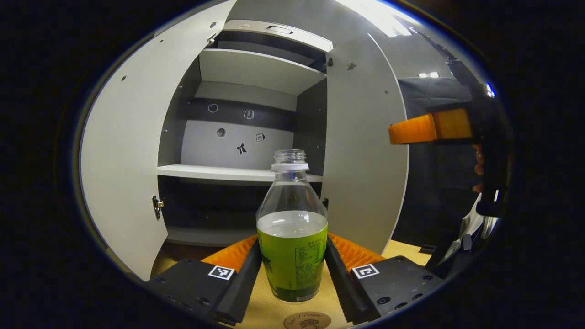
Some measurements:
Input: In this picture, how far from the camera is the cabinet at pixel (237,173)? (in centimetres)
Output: The depth is 35.5 centimetres.
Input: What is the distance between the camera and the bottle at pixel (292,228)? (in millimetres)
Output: 97 millimetres, roughly.
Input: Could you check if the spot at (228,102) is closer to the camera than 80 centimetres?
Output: yep
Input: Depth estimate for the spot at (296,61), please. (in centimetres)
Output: Roughly 56.0 centimetres.
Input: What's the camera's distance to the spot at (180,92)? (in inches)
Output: I'd estimate 11.7 inches.
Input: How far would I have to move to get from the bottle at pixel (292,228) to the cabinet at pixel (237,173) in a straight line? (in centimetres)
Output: That's roughly 29.4 centimetres.
